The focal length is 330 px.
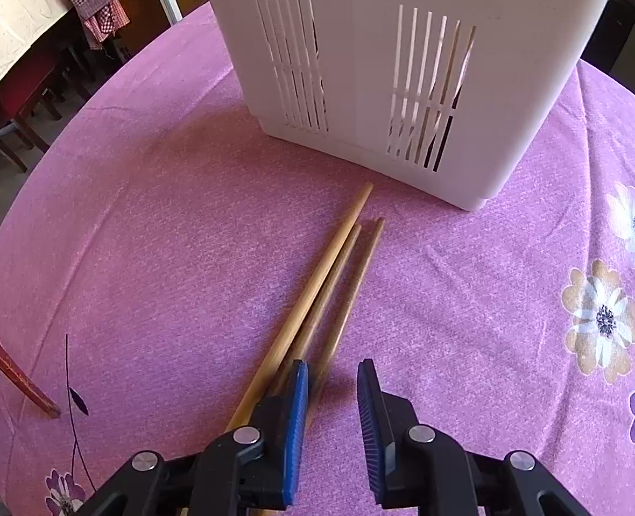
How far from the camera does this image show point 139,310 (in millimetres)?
149

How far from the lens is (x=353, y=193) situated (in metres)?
0.162

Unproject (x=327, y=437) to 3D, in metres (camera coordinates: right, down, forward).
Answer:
(0.004, 0.071, 0.118)

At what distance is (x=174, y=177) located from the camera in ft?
0.591

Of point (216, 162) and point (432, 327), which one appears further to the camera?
point (216, 162)

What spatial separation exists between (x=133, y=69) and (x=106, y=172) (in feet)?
0.474

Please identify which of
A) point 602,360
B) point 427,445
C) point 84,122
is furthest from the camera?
point 84,122

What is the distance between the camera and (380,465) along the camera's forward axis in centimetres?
6.7

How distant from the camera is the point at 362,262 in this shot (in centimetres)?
14.5

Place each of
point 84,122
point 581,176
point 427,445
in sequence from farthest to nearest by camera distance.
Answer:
point 84,122 > point 581,176 > point 427,445

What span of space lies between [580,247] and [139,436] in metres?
0.246

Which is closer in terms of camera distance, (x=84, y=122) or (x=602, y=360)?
(x=602, y=360)

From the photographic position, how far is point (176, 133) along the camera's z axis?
197 mm

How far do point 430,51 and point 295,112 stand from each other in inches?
3.09

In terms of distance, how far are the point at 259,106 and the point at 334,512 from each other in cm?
19.2

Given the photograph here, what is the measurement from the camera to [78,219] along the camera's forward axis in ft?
0.592

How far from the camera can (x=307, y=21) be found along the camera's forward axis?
3.75 inches

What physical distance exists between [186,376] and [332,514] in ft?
0.286

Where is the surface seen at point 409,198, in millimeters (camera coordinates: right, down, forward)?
(45, -30, 158)

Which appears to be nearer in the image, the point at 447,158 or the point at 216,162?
the point at 447,158

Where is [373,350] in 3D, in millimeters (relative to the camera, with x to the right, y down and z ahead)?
(23, 38, 131)

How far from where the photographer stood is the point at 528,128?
0.091 metres

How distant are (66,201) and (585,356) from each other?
335 mm
